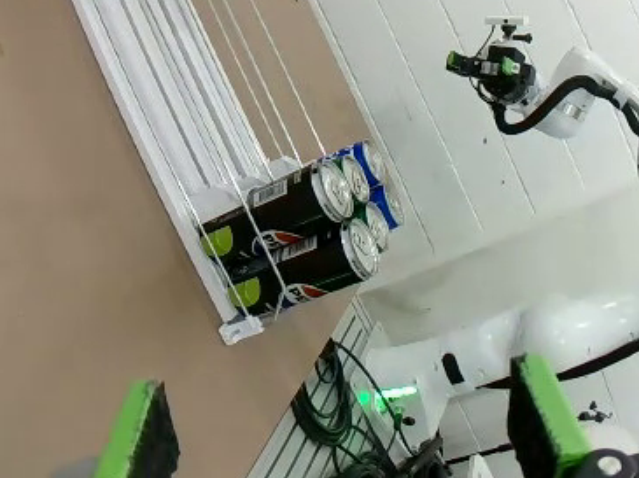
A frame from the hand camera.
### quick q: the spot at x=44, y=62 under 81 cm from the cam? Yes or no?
yes

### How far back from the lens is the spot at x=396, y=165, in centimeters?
218.4 cm

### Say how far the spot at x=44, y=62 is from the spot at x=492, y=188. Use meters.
1.838 m

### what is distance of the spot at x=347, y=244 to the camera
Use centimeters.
53.0 cm

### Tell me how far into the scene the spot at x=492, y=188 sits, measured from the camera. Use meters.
2.116 m

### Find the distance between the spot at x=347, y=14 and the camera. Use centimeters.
201.4 cm

